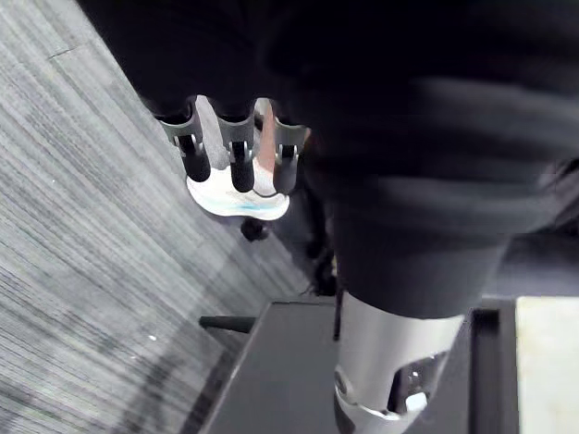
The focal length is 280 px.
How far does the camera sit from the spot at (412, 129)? 0.049 metres
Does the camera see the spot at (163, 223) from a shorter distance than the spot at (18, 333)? No
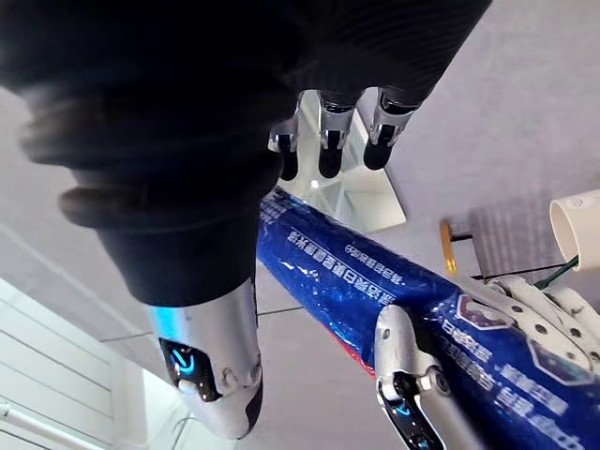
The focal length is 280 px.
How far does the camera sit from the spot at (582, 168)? 0.424 metres
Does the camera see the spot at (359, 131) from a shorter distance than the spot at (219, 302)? No
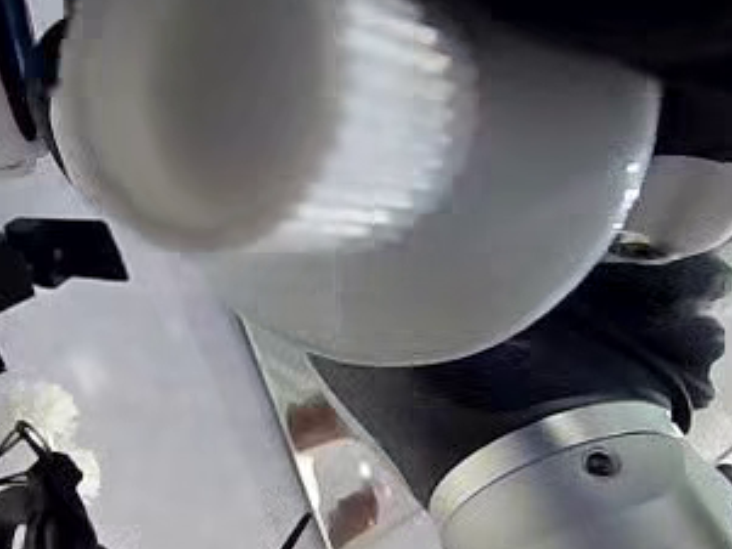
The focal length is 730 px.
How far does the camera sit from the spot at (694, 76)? 0.072 metres
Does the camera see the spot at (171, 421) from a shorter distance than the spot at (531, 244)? No
